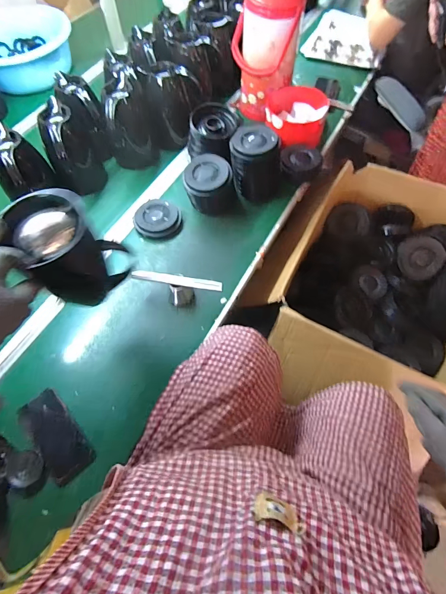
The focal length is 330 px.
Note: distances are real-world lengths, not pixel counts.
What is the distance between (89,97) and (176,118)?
9.15 inches

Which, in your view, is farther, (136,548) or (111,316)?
(111,316)

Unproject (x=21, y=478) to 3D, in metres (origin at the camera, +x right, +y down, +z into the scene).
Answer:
(-0.353, 0.317, 0.580)

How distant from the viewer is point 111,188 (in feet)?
3.06

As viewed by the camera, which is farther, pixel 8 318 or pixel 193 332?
pixel 193 332

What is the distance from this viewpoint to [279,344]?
80.0 centimetres

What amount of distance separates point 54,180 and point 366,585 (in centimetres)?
98.1

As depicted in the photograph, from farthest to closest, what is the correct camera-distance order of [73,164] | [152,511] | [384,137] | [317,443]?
[384,137] > [73,164] > [317,443] > [152,511]

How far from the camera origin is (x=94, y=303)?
0.60m

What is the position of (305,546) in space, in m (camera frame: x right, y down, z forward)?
(0.064, 0.195, 0.259)

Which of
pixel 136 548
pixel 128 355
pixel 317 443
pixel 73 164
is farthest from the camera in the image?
pixel 73 164

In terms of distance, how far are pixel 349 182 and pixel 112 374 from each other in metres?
0.88

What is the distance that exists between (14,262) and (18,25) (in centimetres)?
140.6

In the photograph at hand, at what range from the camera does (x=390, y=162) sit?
4.462 ft

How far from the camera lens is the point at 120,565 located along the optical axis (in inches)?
9.01

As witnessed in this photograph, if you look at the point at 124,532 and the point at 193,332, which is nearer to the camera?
the point at 124,532

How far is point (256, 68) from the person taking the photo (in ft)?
3.12

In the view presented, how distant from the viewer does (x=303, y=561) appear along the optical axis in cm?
24.4

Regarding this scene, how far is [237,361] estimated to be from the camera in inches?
22.41

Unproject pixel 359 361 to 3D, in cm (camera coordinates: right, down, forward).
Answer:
(29.1, 13.9, 70.7)

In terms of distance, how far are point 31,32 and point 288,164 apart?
122.3cm

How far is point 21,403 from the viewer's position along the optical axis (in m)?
0.64

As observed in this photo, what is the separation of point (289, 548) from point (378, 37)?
1524 mm
